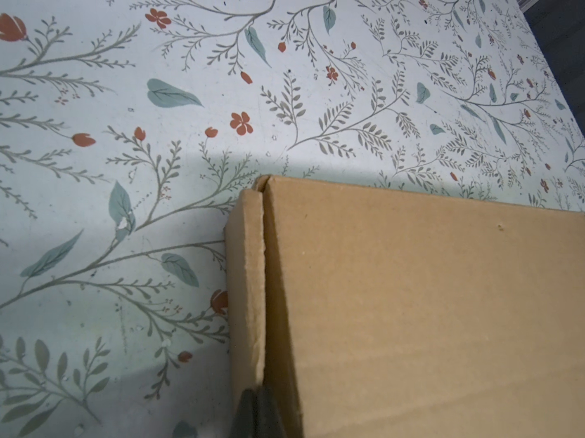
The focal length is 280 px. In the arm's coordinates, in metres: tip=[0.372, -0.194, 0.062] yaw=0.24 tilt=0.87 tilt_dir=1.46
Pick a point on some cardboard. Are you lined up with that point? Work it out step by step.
Cardboard: pixel (446, 363)
Where the gripper would land, going straight down: (215, 389)
Error right in the picture ≈ 0.087 m
Error up in the picture ≈ 0.012 m
Picture right, in the arm's axes = (cos(yaw), sin(yaw)) = (cos(0.24), sin(0.24)) = (0.971, 0.238)
Picture up, in the arm's axes = (-sin(yaw), cos(yaw)) = (-0.238, 0.971)
Move = error right × picture right + error up × picture up = 0.087 × (0.971, 0.238) + 0.012 × (-0.238, 0.971) = (0.082, 0.032) m
New position = tip + move = (0.372, -0.194) + (0.082, 0.032) = (0.454, -0.162) m
Distance to move = √(0.082² + 0.032²) = 0.088 m
Lined up (within 0.02 m)? 0.088 ≥ 0.02, so no
